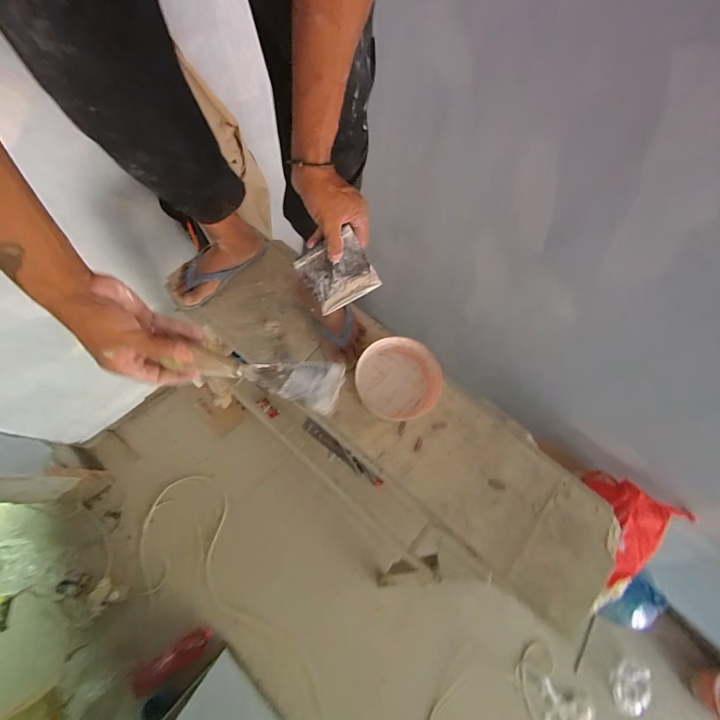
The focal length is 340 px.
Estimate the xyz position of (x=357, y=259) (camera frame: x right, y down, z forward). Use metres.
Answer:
(-0.003, -0.134, 0.456)

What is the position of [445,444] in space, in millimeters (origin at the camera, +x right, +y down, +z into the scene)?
(182, 181, 726)

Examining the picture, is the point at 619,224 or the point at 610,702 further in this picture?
the point at 610,702

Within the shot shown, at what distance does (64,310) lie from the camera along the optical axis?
0.30m

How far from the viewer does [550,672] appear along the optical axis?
1.50 metres

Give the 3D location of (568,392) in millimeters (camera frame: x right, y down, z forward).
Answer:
(757, 120, 1238)

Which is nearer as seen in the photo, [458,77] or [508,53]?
[508,53]

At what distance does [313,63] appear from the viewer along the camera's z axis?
1.091 feet

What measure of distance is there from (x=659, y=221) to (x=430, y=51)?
59.6cm

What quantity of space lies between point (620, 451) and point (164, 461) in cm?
194.4

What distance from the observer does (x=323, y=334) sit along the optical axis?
2.547ft

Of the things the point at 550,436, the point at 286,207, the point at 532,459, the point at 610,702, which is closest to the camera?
the point at 286,207

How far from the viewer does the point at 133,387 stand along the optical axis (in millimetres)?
1658

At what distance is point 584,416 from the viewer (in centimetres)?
120.1

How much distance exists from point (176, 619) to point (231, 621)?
0.780ft

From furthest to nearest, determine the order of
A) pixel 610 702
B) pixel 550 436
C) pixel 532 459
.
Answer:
pixel 610 702
pixel 550 436
pixel 532 459

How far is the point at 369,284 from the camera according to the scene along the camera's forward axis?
465 millimetres

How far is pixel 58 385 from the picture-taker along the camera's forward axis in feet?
4.42

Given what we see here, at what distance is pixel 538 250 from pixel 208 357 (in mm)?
969

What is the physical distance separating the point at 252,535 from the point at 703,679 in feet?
6.88

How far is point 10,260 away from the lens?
28.0 centimetres

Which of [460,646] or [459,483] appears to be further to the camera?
[460,646]

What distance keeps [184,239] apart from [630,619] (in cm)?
216.1
